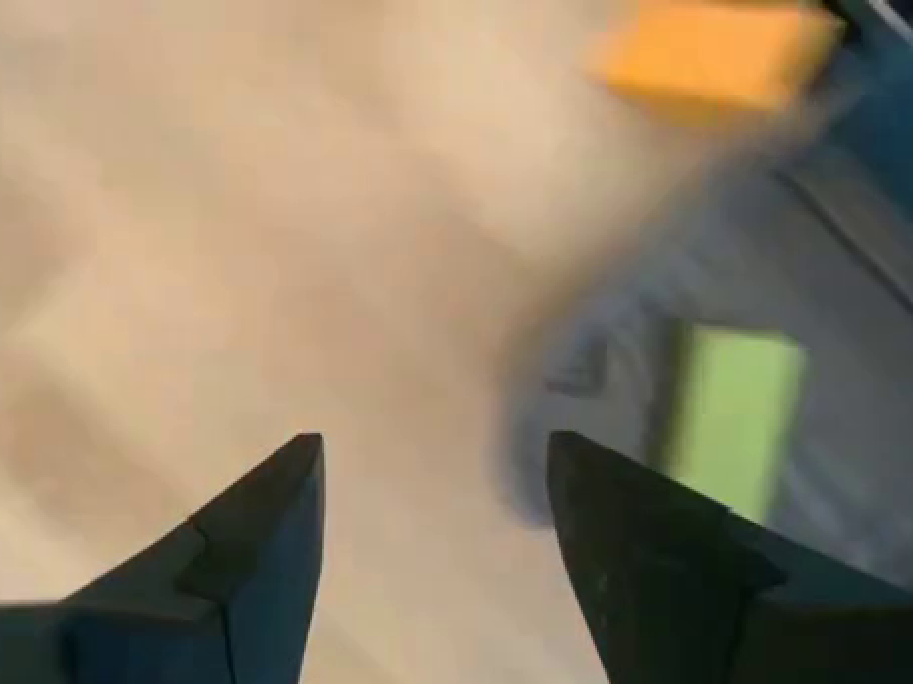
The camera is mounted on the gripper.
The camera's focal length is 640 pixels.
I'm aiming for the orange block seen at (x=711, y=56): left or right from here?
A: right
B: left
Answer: A
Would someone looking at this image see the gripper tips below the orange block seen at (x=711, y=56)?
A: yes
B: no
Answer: A
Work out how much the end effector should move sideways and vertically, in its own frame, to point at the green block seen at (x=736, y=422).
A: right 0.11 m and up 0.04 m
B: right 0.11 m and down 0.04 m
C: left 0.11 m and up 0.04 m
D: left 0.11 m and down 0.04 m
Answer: B
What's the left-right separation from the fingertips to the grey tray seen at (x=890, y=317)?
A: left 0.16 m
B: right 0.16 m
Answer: B
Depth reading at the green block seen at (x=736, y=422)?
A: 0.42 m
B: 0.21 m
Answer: B
